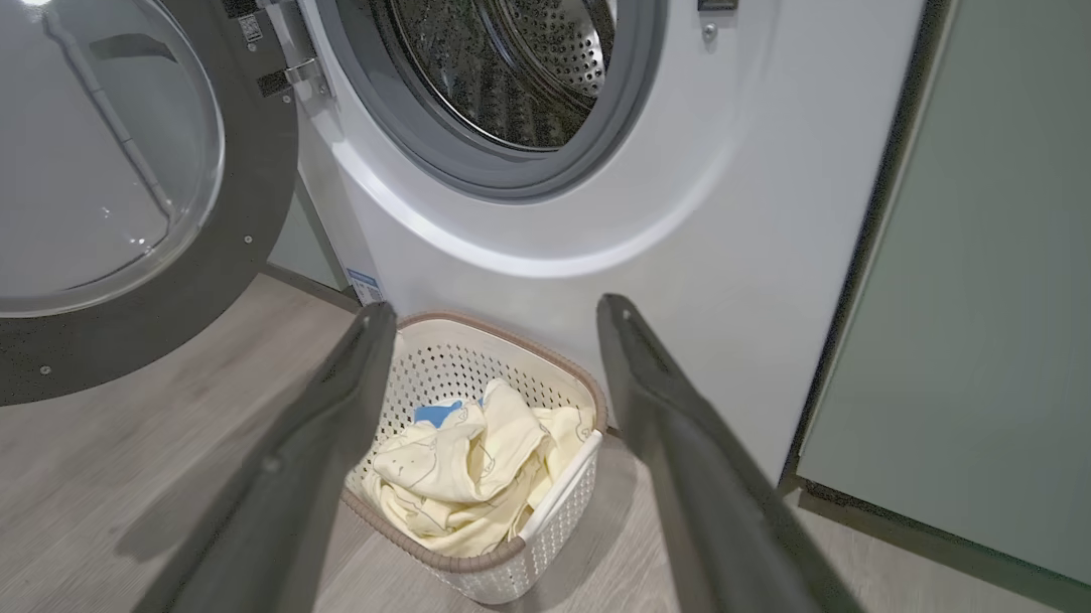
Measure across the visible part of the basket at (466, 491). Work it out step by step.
Physical size ~ 24.7 cm
Opposite edges: (437, 575), (520, 339)
Size in pixels = sqrt((520 - 437)**2 + (575 - 339)**2) = 250 px
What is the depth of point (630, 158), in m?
0.371
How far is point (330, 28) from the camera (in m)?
0.472
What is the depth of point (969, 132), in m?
0.230
